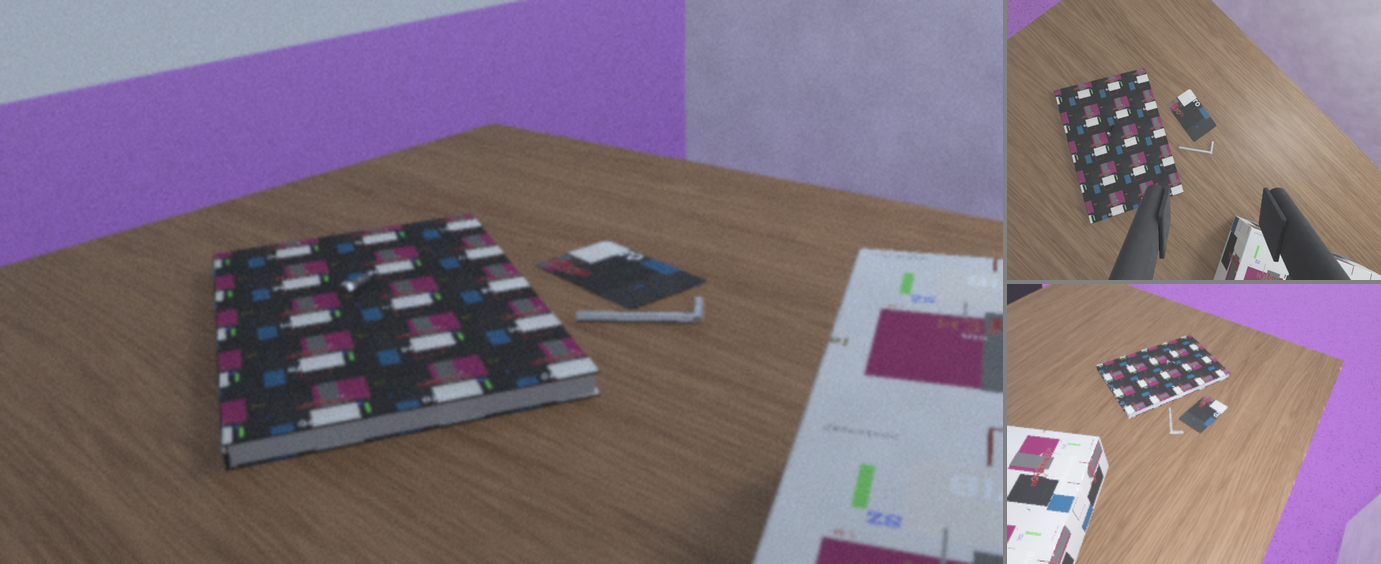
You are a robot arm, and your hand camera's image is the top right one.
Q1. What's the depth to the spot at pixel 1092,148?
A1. 372 millimetres

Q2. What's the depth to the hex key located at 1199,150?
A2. 400 millimetres

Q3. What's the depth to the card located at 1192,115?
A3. 410 millimetres

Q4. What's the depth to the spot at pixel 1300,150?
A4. 427 millimetres

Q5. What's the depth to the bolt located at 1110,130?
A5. 374 millimetres

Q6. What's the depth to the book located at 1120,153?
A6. 376 millimetres

